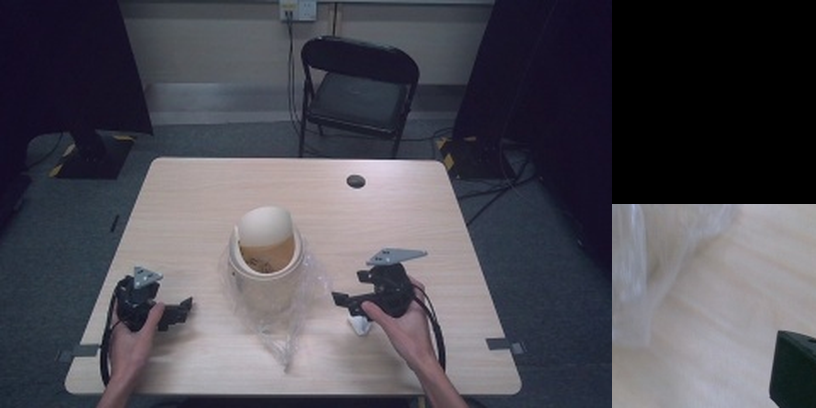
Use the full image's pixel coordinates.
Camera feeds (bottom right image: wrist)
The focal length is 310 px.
Operator: Checking: how far is pixel (x=706, y=300) from my camera right now? In cm, please. Just the number.
Robot: 21.4
Operator: Tell me the distance from the viewpoint to pixel (x=731, y=403). In cm, please. Just the number.
Robot: 17.3
Operator: In this image, is pixel (x=721, y=357) over 30 centimeters away from the camera? Yes or no?
Robot: No
Operator: How much farther than pixel (x=809, y=372) is pixel (x=612, y=393) from the camera? In cm, please. Just the number.
Robot: 8.5
Operator: depth check: pixel (x=680, y=268) vs pixel (x=728, y=404), which is farther
Robot: pixel (x=680, y=268)
Operator: Roughly how far is pixel (x=809, y=372) from pixel (x=706, y=300) in the actual scene? In cm, please. Just the number.
Robot: 13.1
